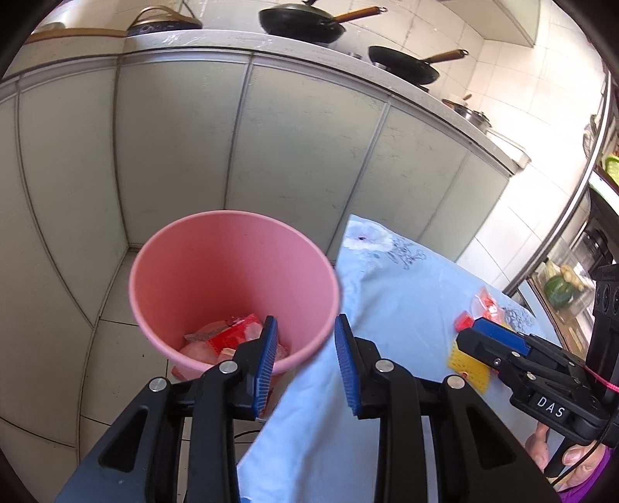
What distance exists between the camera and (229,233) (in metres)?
0.322

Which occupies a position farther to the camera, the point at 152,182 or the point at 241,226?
the point at 152,182

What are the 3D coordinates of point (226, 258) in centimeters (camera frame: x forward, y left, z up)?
(34.0, 12.0, 0.6)

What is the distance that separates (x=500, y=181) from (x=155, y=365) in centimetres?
150.5

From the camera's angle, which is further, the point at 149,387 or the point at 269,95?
the point at 269,95

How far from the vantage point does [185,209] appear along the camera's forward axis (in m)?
0.686

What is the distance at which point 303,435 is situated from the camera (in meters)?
0.142

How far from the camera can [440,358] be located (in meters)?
0.241

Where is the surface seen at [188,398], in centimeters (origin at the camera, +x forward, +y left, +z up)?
(6.7, 4.2, -4.8)

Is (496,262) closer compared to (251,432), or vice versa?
(251,432)

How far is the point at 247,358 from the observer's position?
91 mm

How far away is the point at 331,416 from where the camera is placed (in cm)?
16.2

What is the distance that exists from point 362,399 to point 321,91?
26.23 inches

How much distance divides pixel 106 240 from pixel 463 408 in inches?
33.41

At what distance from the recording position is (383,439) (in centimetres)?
4.8

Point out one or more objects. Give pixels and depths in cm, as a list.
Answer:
- round pink plastic bucket [174,309]: 28.8 cm

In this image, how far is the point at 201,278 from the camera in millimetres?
330
